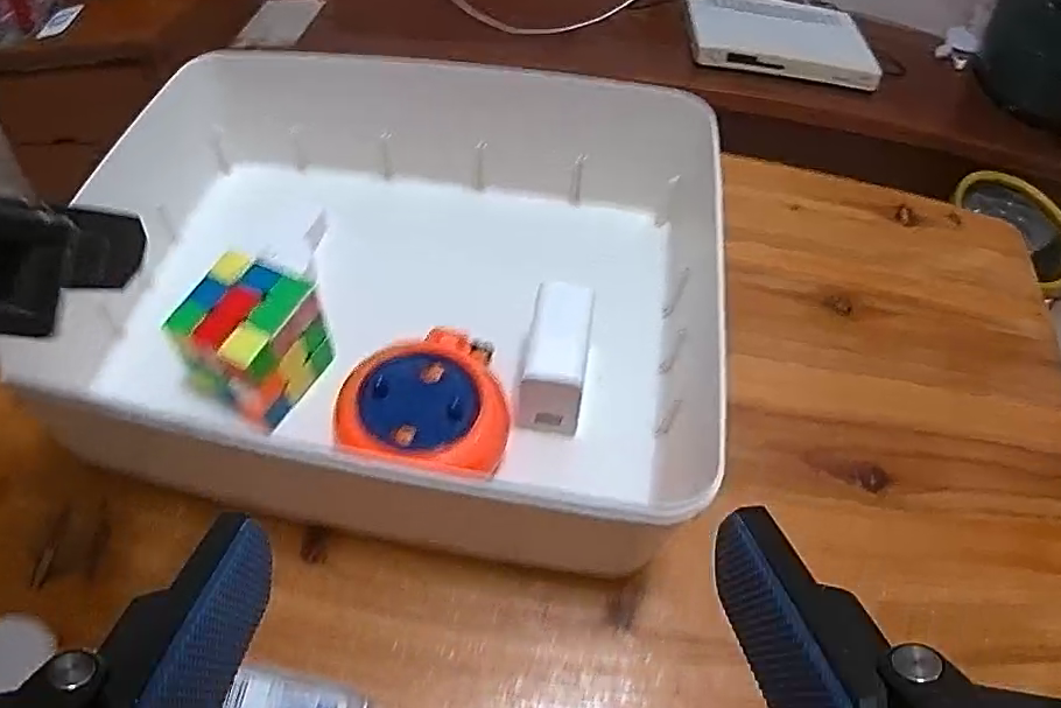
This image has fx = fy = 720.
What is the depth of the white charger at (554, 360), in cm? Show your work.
Physical size: about 6.6 cm
Endpoints: (543, 432), (566, 284)
Apparent size = sqrt((566 - 543)^2 + (432 - 284)^2) = 150 px
Depth = focal length * physical size / apparent size = 720 * 6.6 / 150 = 31.7 cm
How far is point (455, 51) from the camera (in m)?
1.045
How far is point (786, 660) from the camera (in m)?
0.075
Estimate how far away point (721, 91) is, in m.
0.985
